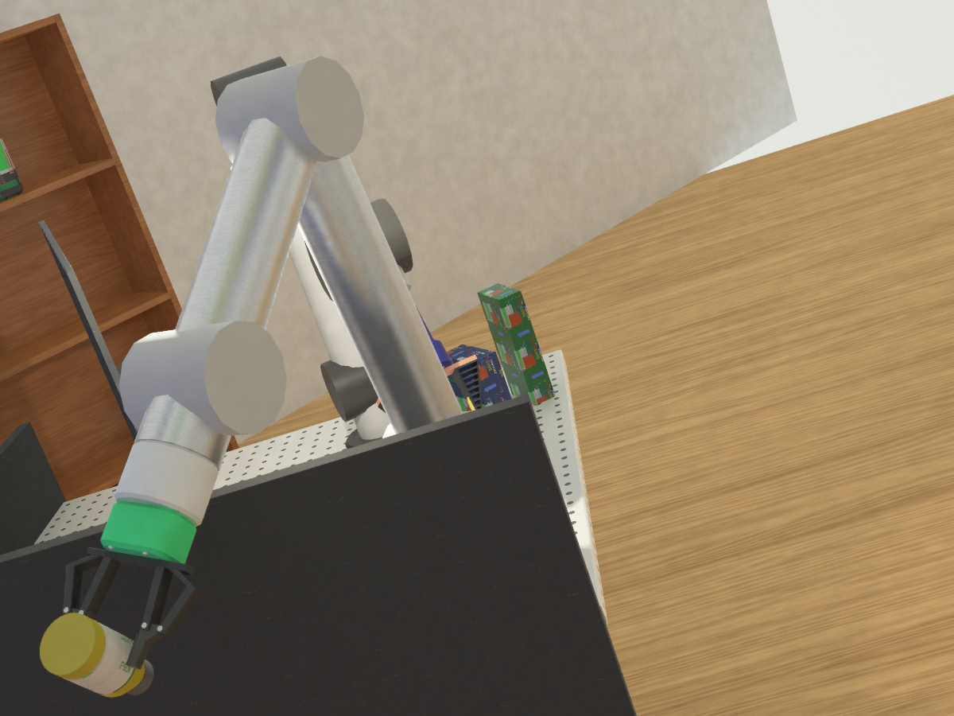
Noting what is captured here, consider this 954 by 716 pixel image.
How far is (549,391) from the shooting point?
79.94 inches

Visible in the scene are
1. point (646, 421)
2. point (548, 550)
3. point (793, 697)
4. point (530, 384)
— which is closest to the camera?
point (548, 550)

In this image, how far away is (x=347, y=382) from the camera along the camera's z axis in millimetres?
1967

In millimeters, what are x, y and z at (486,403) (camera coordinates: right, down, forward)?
(13, 58, 1736)

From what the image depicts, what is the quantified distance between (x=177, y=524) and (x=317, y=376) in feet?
12.54

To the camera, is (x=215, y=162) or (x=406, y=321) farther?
(x=215, y=162)

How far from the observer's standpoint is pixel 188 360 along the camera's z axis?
1122mm

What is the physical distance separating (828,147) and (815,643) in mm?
3797

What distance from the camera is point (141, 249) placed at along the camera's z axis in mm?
2829

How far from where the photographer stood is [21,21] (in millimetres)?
4183

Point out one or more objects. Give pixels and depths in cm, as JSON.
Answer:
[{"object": "box", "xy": [516, 343], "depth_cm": 199.7}]

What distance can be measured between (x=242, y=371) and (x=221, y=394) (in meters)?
0.03

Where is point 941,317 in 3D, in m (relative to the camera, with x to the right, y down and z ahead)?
(1.278, -0.113, 3.743)

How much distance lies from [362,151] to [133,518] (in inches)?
157.42

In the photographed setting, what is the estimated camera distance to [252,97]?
1.28m

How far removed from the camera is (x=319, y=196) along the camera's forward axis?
1.31 metres

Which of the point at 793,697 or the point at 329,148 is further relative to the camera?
the point at 793,697

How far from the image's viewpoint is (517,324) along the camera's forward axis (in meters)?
1.99
